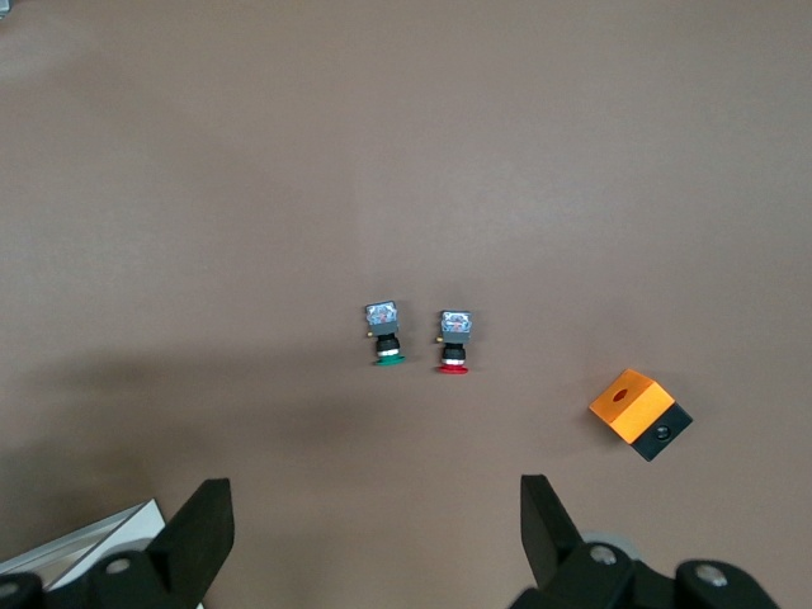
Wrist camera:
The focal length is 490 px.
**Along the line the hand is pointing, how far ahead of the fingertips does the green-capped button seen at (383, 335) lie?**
44.7 centimeters from the fingertips.

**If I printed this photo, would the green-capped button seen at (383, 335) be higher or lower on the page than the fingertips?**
The green-capped button seen at (383, 335) is higher in the photo.

